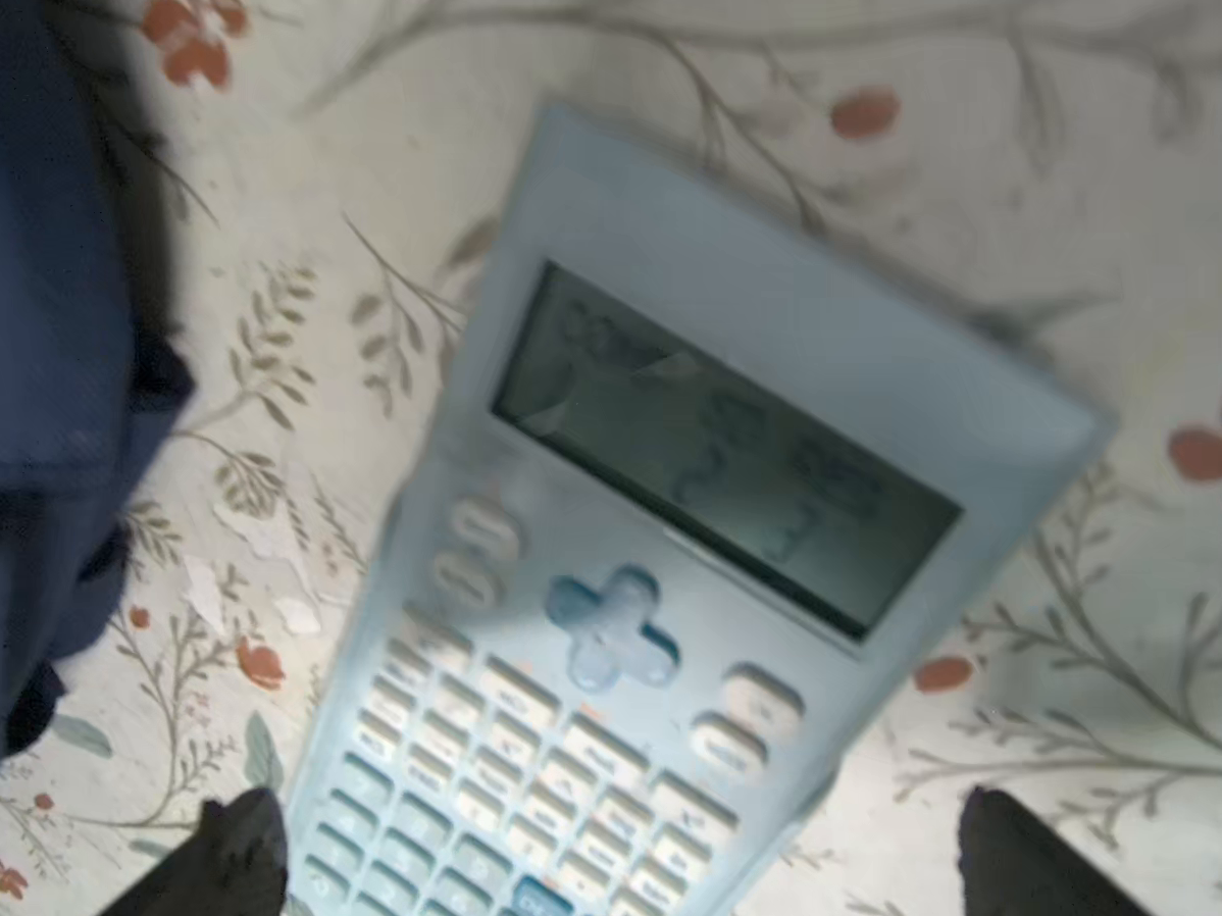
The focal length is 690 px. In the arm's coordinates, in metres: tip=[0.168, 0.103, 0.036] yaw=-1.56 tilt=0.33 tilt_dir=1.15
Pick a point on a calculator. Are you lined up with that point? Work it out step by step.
Calculator: at (734, 471)
Where the gripper would land: (649, 747)
Error right in the image ≈ 0.010 m
Error up in the image ≈ 0.044 m
Image right, in the arm's axes = (cos(yaw), sin(yaw)) = (cos(-1.56), sin(-1.56)) = (0.011, -1.000)
Image up, in the arm's axes = (-sin(yaw), cos(yaw)) = (1.000, 0.011)
Move = error right * image right + error up * image up = 0.010 * (0.011, -1.000) + 0.044 * (1.000, 0.011) = (0.044, -0.010) m
New position = tip + move = (0.168, 0.103) + (0.044, -0.010) = (0.212, 0.093) m
Length of the move = sqrt(0.044^2 + (-0.010)^2) = 0.045 m
Lined up (within 0.02 m)? 0.045 >= 0.02, so no
